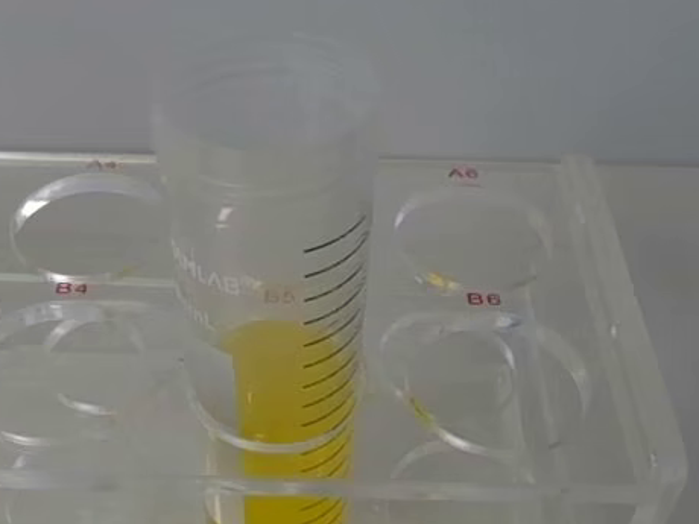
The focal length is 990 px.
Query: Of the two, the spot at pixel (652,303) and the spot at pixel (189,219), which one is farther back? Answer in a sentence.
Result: From the camera's viewpoint, the farther of the spot at pixel (652,303) and the spot at pixel (189,219) is the spot at pixel (652,303).
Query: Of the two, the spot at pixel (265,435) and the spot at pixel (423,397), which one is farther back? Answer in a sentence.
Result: From the camera's viewpoint, the farther of the spot at pixel (265,435) and the spot at pixel (423,397) is the spot at pixel (423,397).
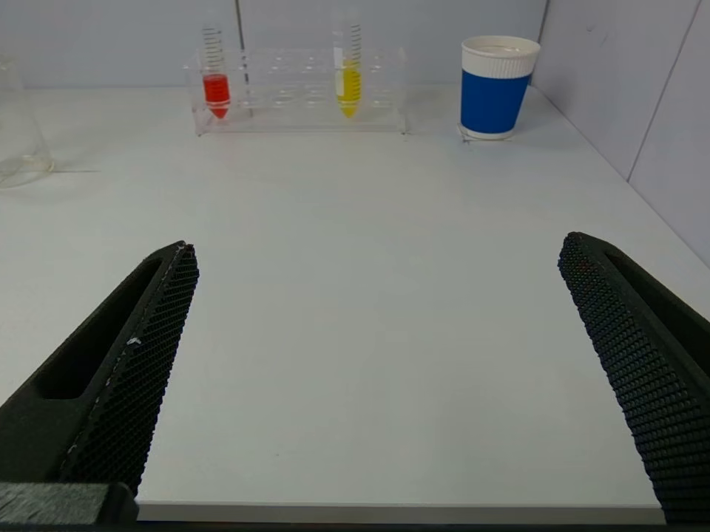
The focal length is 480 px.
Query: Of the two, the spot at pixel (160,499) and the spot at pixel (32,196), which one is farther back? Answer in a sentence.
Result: From the camera's viewpoint, the farther of the spot at pixel (160,499) and the spot at pixel (32,196) is the spot at pixel (32,196).
